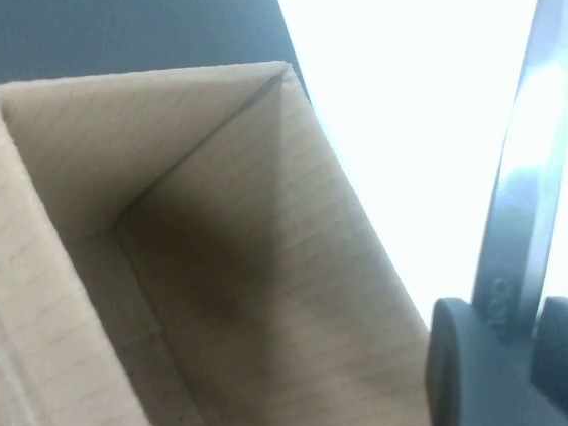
Say which is nearer to the lens: the spot at (266, 36) or the spot at (315, 416).
spot at (315, 416)
Need depth of the spot at (115, 374) from the camera. (Unit: mm) Digits only.
114
Please tell me the depth of the spot at (550, 368) as seen from the camera. (Unit: mm) Digits only.
114
what is distance of the spot at (298, 111) to the camera
(Unit: mm) Digits only.
193
Depth reading at the spot at (128, 328), in mm? Digits only.
257
From where this photo was taken, how far away is the spot at (58, 24), in mm? Digits only.
300
